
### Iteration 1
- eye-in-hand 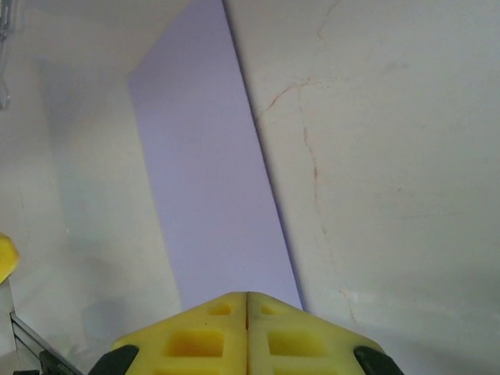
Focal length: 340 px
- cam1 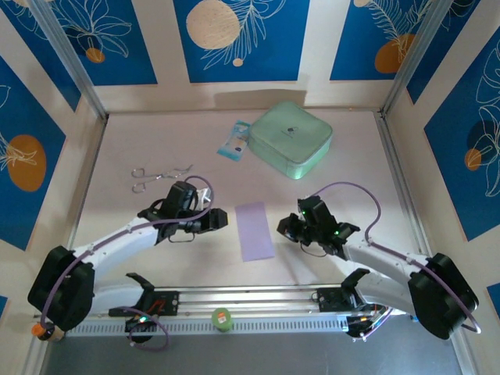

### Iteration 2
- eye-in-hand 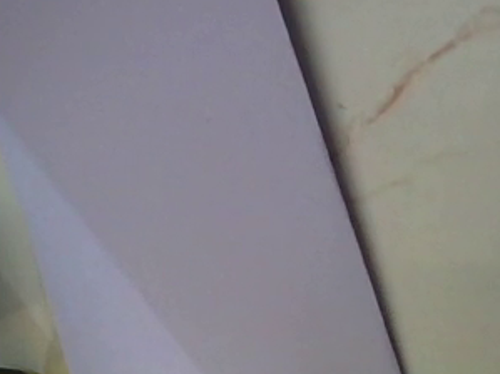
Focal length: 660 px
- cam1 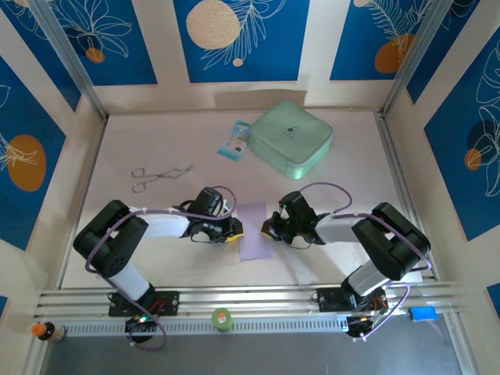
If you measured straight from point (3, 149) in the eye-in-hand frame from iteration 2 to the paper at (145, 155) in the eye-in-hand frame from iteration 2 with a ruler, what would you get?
2.3 inches.

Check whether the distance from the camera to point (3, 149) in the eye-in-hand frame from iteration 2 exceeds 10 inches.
No.

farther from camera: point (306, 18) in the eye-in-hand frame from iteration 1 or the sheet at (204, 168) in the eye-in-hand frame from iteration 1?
The sheet at (204, 168) in the eye-in-hand frame from iteration 1.

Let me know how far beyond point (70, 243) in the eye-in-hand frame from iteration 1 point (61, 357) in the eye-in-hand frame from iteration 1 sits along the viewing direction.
3.6 inches.

